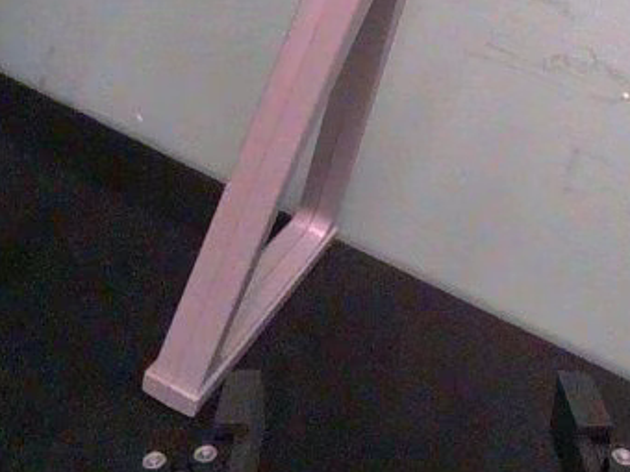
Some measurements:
Query: What is the distance between the spot at pixel 514,149 and the spot at pixel 21,136, measured point to point? [centimetres] Round it. Number only.
Result: 29
Query: What distance is the spot at pixel 408,421 from the camera at? [centimetres] Round it. Number only.
Result: 34
Query: Could you estimate how far the spot at pixel 514,149 is from the camera? [centimetres] Round it. Number only.
Result: 40
Query: Depth reading at the spot at pixel 604,149? [centimetres] Round it. Number only.
Result: 38
Query: What's the depth to the spot at pixel 349,234? [centimetres] Round it. Number only.
Result: 45
Query: What's the distance between the spot at pixel 536,74 and the spot at pixel 408,421? [centimetres] Round it. Number only.
Result: 19
Query: Taking 22 centimetres as the threshold, is the spot at pixel 21,136 beyond it from the camera?
Result: yes
